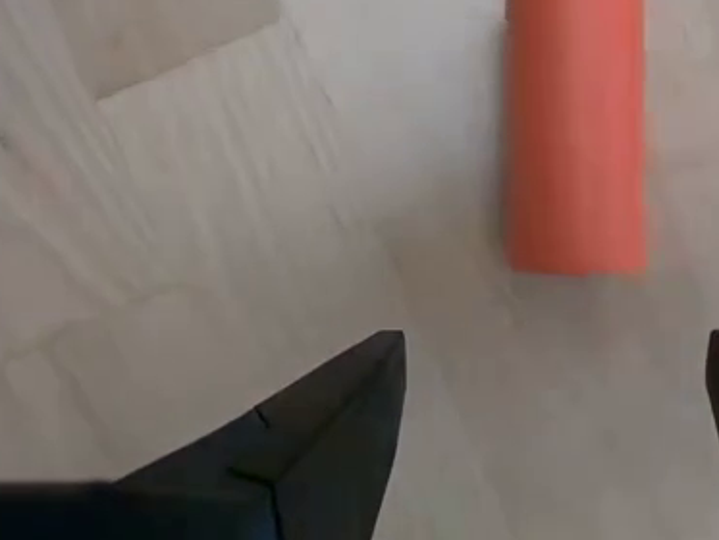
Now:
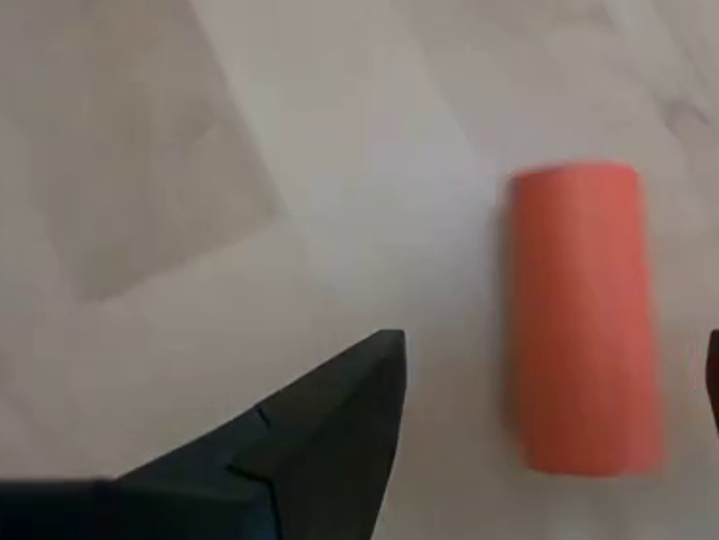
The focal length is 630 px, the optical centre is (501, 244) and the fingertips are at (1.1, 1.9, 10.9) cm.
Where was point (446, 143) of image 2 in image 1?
out of view
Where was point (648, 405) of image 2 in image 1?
[631, 216]
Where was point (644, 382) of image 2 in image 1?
[629, 194]
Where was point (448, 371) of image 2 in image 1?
[442, 187]
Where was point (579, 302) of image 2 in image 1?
[569, 112]
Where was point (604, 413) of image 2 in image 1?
[588, 219]
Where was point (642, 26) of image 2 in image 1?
out of view
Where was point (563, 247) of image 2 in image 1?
[556, 56]
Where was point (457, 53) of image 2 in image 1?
out of view
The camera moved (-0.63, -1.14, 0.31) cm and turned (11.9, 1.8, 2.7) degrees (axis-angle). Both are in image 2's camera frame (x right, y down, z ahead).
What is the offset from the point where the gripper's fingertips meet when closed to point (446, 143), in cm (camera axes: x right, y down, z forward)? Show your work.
In image 1: out of view, so can't triangulate
Estimated depth ≈ 15.1 cm
Right of the camera = (x − centre x) × depth ÷ focal length = (446 − 501) × 15.1 ÷ 630 = -1.3 cm
Down from the camera = (y − centre y) × depth ÷ focal length = (143 − 244) × 15.1 ÷ 630 = -2.4 cm
From the fingertips = (right, down, depth) − fingertips = (-1.3, -2.4, 15.1) − (1.1, 1.9, 10.9) = (-2.4, -4.3, 4.2) cm
Would the fingertips close on that exact spot? no
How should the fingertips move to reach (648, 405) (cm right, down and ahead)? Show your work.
In image 1: (631, 216)
Lens distortion: small
Corrected for the turn = (631, 216) rotated by (-11.9, -1.8, -2.7) degrees = (613, 342)
Shift in y = 342 − 405 = -63 px
Pixels from centre = 342 − 244 = 98 px
Depth = (focal length × move down − pixels from centre × move ahead) ÷ shift = (630 × (-1.14) − 98 × 0.31) ÷ (-63) = (-718.2 − 30.38) ÷ (-63) = -748.58 ÷ (-63) = 11.9 cm
Right of the camera = (x − centre x) × depth ÷ focal length = (648 − 501) × 11.9 ÷ 630 = 2.8 cm
Down from the camera = (y − centre y) × depth ÷ focal length = (405 − 244) × 11.9 ÷ 630 = 3.0 cm
From the fingertips = (right, down, depth) − fingertips = (2.8, 3.0, 11.9) − (1.1, 1.9, 10.9) = (1.7, 1.1, 1.0) cm
Would the fingertips close on that exact spot? maybe
